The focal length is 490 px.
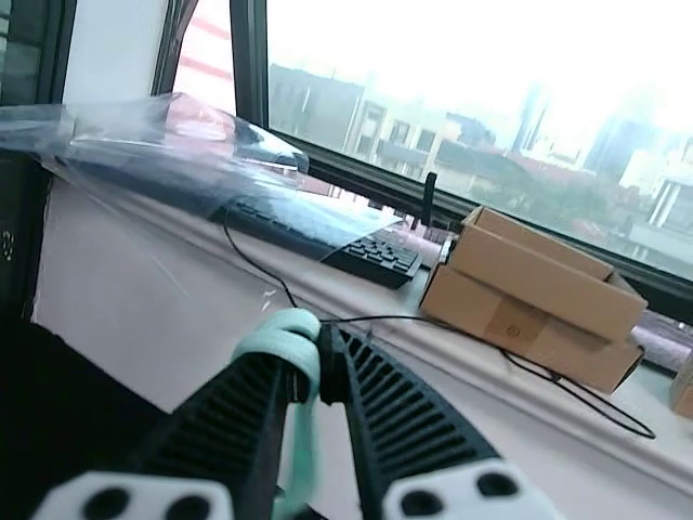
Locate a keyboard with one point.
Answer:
(374,258)

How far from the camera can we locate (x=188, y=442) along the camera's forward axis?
0.09 metres

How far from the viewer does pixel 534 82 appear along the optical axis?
61.3 centimetres

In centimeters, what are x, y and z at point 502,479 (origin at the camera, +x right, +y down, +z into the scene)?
(2.6, 3.6, 8.0)

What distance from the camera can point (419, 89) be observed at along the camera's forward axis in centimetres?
65.8

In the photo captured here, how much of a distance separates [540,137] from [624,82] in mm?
108

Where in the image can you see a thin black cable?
(586, 397)

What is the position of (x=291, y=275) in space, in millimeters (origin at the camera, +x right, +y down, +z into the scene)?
(-50, 20, 457)

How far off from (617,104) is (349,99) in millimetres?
340

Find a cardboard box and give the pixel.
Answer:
(537, 288)

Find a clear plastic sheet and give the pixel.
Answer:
(161, 141)

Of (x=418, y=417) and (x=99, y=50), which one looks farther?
(x=99, y=50)

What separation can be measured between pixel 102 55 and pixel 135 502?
661 millimetres

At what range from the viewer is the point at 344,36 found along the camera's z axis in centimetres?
65.9

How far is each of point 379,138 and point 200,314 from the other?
1.146 feet

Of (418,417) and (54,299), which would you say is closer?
(418,417)

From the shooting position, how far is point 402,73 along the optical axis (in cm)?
65.7

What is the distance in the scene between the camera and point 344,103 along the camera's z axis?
692 mm

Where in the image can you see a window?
(486, 86)

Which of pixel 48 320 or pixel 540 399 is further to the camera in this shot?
pixel 48 320

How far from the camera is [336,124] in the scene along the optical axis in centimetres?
70.4

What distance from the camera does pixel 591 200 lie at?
63.6 cm
